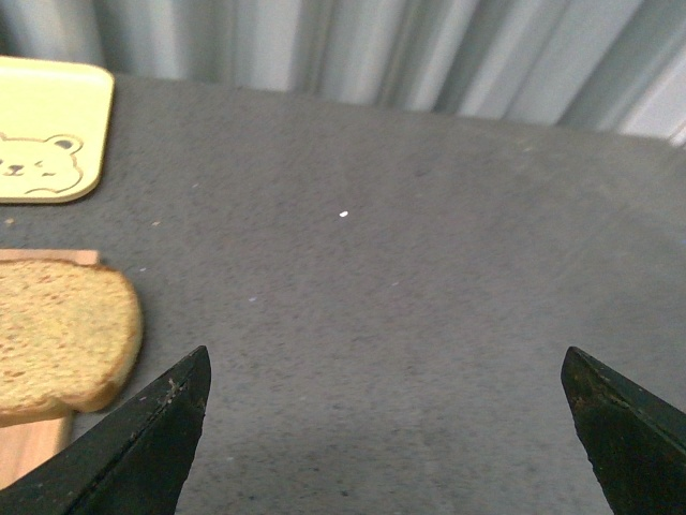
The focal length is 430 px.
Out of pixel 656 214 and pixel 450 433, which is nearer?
pixel 450 433

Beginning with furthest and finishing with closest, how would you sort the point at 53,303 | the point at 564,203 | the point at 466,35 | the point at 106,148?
the point at 466,35
the point at 564,203
the point at 106,148
the point at 53,303

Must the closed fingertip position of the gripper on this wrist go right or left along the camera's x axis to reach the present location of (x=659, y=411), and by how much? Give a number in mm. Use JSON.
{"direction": "right", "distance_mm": 48}

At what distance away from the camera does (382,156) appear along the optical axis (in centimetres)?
52.8

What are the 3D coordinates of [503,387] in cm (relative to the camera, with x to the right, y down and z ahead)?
(12.8, 10.0, 34.1)

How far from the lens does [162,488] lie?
0.079 meters

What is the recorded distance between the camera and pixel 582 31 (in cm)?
58.6

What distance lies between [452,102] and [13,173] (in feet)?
1.874

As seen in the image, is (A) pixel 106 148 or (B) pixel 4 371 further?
(A) pixel 106 148

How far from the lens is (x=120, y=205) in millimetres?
386

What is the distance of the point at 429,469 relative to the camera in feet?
0.942

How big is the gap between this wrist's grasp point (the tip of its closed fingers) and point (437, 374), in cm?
25.5

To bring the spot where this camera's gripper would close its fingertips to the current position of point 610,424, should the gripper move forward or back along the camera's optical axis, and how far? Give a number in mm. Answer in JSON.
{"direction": "back", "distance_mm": 17}

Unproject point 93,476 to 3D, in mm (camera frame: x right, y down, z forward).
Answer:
(-37, 32, 62)

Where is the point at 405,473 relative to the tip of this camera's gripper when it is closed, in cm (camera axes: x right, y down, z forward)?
(3.3, 11.7, 18.2)

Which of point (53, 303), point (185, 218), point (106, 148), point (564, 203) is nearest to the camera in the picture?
point (53, 303)

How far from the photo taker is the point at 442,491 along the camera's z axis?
10.99 inches

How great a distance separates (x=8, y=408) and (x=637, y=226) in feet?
2.129

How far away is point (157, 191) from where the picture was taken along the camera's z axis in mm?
407

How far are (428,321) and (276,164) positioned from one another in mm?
240

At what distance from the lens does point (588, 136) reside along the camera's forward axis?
26.69 inches

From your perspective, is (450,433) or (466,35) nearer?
(450,433)

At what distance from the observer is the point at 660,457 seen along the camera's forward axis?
0.236 feet

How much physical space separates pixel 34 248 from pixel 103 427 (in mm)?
338

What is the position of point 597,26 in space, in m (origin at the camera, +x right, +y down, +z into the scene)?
(0.349, -0.325, 0.581)

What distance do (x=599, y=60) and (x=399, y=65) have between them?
0.963 ft
